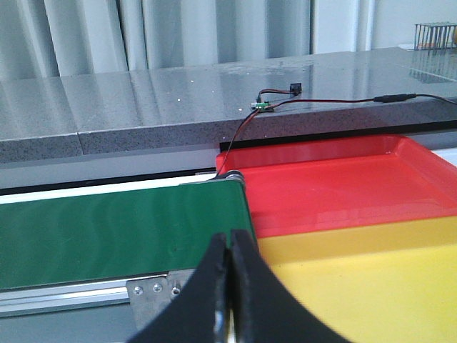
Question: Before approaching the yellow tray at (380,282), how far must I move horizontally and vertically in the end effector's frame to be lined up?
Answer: 14.6 centimeters to the right, then 16.1 centimeters down

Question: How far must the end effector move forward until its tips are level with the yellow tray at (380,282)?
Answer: 18.8 centimeters

